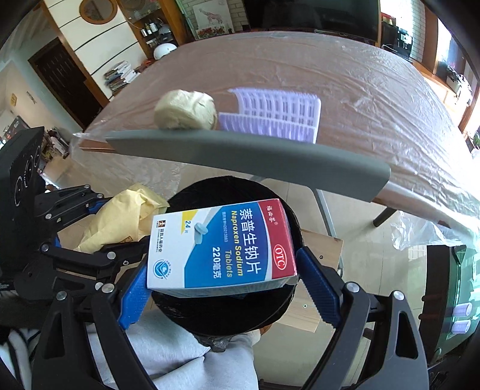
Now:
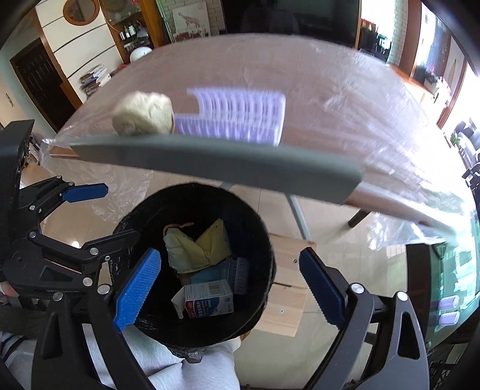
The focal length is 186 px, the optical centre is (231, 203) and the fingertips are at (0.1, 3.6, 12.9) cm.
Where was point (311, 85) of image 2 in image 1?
[341, 85]
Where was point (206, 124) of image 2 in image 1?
[249, 122]
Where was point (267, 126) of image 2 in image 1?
[304, 125]
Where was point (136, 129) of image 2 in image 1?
[179, 124]
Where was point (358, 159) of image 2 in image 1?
[385, 159]
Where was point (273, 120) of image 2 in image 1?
[310, 120]
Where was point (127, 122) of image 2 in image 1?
[171, 118]
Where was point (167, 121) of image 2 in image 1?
[210, 117]
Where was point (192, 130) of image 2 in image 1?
[235, 127]
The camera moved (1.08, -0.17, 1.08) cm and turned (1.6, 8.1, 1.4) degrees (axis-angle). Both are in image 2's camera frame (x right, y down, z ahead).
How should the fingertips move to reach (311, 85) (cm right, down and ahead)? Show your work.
Same point in image 1: (341, 85)
Lens distortion: too large to triangulate
Depth ≈ 17.3 cm
Right of the camera ≈ 9.6 cm
Down from the camera ≈ -14.0 cm
From the fingertips = (right, down, depth) - fingertips = (9.6, -14.0, 17.3) - (0.1, 3.6, 12.9) = (9.5, -17.6, 4.4) cm
Between the fingers? no
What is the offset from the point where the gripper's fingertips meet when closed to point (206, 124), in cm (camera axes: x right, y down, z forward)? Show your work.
Same point in image 1: (249, 122)
Lens distortion: too large to triangulate
Depth ≈ 12.3 cm
Right of the camera ≈ -1.8 cm
Down from the camera ≈ -5.6 cm
From the fingertips = (right, down, depth) - fingertips = (-1.8, -5.6, 12.3) - (0.1, 3.6, 12.9) = (-1.9, -9.2, -0.6) cm
Between the fingers? no
